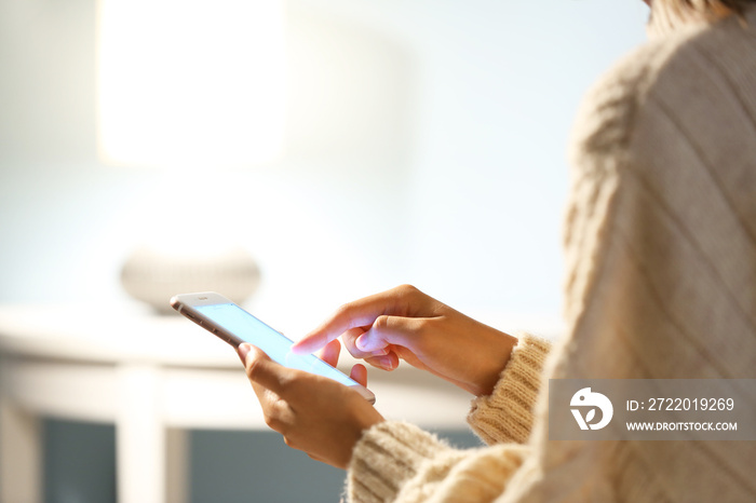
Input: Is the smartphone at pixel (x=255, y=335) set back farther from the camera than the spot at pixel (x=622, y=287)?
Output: Yes.
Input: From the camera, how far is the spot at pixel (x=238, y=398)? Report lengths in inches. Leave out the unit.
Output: 35.8
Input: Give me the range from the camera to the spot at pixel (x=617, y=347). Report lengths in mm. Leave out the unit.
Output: 484
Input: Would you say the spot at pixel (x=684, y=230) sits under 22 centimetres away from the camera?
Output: No.
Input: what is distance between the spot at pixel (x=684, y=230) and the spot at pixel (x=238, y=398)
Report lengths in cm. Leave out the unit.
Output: 51.7
